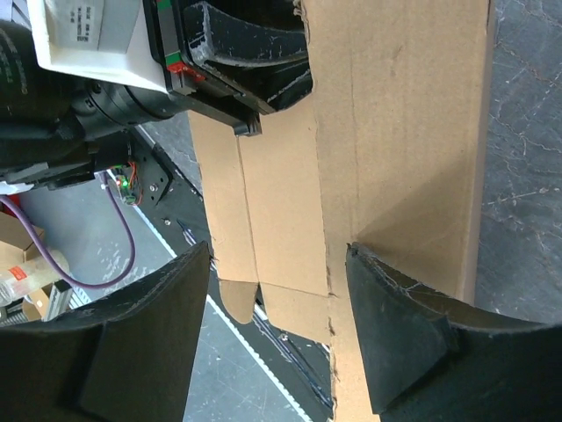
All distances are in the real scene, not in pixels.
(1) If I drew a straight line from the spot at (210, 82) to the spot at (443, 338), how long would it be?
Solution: About 14 centimeters apart.
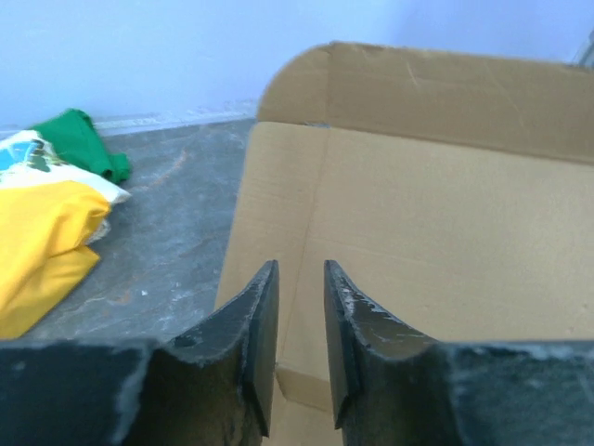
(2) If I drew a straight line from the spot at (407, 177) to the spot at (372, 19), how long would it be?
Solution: About 37 centimeters apart.
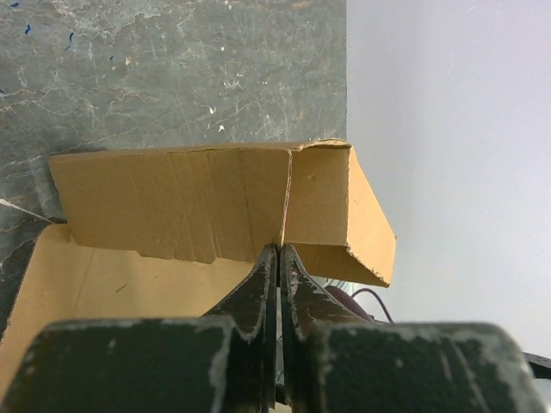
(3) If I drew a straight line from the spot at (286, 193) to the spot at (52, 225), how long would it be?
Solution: About 18 centimeters apart.
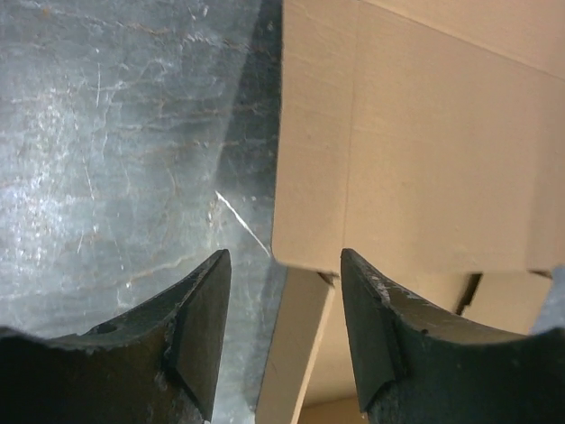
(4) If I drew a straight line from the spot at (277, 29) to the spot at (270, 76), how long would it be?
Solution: About 3 centimeters apart.
